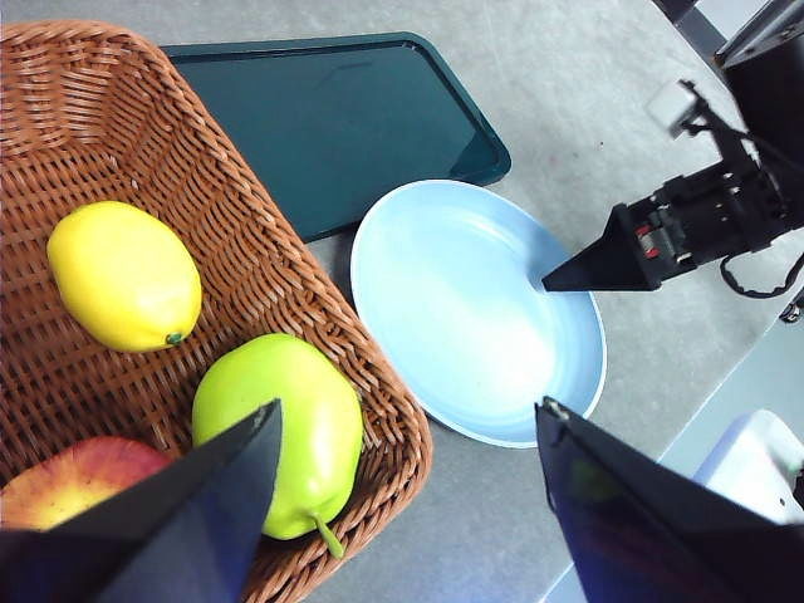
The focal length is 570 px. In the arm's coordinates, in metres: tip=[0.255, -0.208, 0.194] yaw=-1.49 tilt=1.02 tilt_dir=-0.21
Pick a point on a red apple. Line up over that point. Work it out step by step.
Red apple: pixel (69, 483)
Spot straight below the gripper: (252, 558)
Gap right in the picture ≈ -0.076 m
Gap up in the picture ≈ 0.005 m
Picture right, in the arm's axes = (cos(yaw), sin(yaw)) = (cos(-1.49), sin(-1.49)) = (0.081, -0.997)
Picture up, in the arm's axes = (-sin(yaw), cos(yaw)) = (0.997, 0.081)
Move = gap right × picture right + gap up × picture up = -0.076 × (0.081, -0.997) + 0.005 × (0.997, 0.081) = (-0.001, 0.076) m
Goal = tip + move = (0.255, -0.208) + (-0.001, 0.076) = (0.254, -0.132) m
Length of the move = √((-0.001)² + 0.076²) = 0.076 m
Lined up before the move (within 0.02 m)? 0.076 ≥ 0.02, so no
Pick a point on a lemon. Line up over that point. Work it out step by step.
Lemon: pixel (123, 278)
Spot straight below the gripper: (252, 558)
Gap right in the picture ≈ -0.082 m
Gap up in the picture ≈ 0.094 m
Picture right, in the arm's axes = (cos(yaw), sin(yaw)) = (cos(-1.49), sin(-1.49)) = (0.081, -0.997)
Picture up, in the arm's axes = (-sin(yaw), cos(yaw)) = (0.997, 0.081)
Move = gap right × picture right + gap up × picture up = -0.082 × (0.081, -0.997) + 0.094 × (0.997, 0.081) = (0.087, 0.089) m
Goal = tip + move = (0.255, -0.208) + (0.087, 0.089) = (0.342, -0.119) m
Length of the move = √(0.087² + 0.089²) = 0.124 m
Lined up before the move (within 0.02 m)? 0.124 ≥ 0.02, so no
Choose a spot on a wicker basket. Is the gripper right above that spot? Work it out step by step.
Wicker basket: pixel (88, 113)
Spot straight below the gripper: (252, 558)
Gap right in the picture ≈ -0.130 m
Gap up in the picture ≈ 0.216 m
Picture right, in the arm's axes = (cos(yaw), sin(yaw)) = (cos(-1.49), sin(-1.49)) = (0.081, -0.997)
Picture up, in the arm's axes = (-sin(yaw), cos(yaw)) = (0.997, 0.081)
Move = gap right × picture right + gap up × picture up = -0.130 × (0.081, -0.997) + 0.216 × (0.997, 0.081) = (0.205, 0.147) m
Goal = tip + move = (0.255, -0.208) + (0.205, 0.147) = (0.460, -0.061) m
Length of the move = √(0.205² + 0.147²) = 0.252 m
Lined up (within 0.02 m)? 0.252 ≥ 0.02, so no
